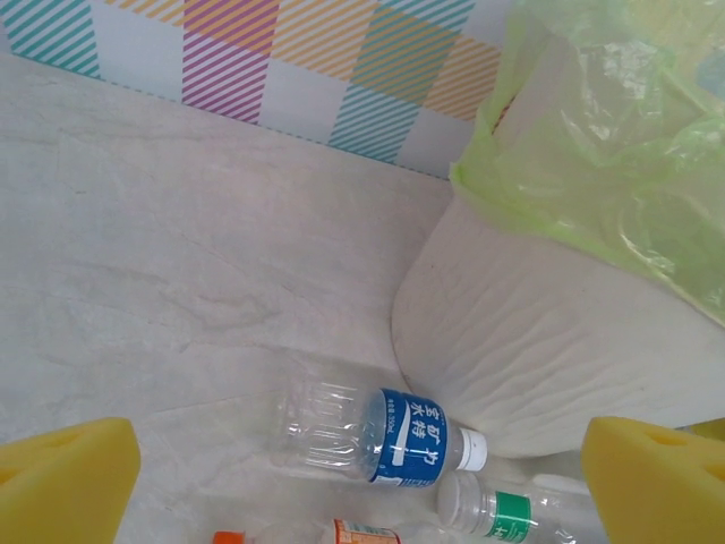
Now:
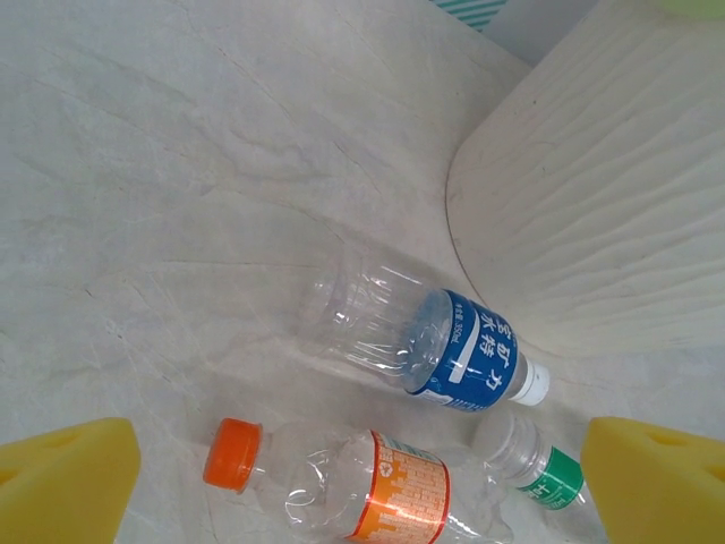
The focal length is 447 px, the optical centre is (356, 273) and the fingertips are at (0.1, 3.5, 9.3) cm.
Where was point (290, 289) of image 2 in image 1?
[261, 413]
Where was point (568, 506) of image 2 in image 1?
[527, 535]
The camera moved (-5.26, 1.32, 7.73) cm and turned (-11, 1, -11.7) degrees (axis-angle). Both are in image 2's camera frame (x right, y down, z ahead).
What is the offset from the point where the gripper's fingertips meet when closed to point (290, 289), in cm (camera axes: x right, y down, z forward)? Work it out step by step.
Same point in image 1: (261, 413)
Lens distortion: small
Without the rotation = (261, 413) rotated by (11, -1, 11.7) degrees = (239, 302)
Shift in x = 239 - 290 = -51 px
Pixels from centre = 239 - 356 = -117 px
Depth = (focal length * move right - pixels from centre * move ahead) / shift = (447 * (-5.26) - (-117) * 7.73) / (-51) = (-2351.22 - (-904.41)) / (-51) = -1446.81 / (-51) = 28.4 cm
Right of the camera = (x - centre x) * depth / focal length = (290 - 356) * 28.4 / 447 = -4.2 cm
Down from the camera = (y - centre y) * depth / focal length = (289 - 273) * 28.4 / 447 = 1.0 cm
Offset = (right, down, depth) - fingertips = (-4.2, 1.0, 28.4) - (0.1, 3.5, 9.3) = (-4.3, -2.5, 19.1) cm
Between the fingers? no
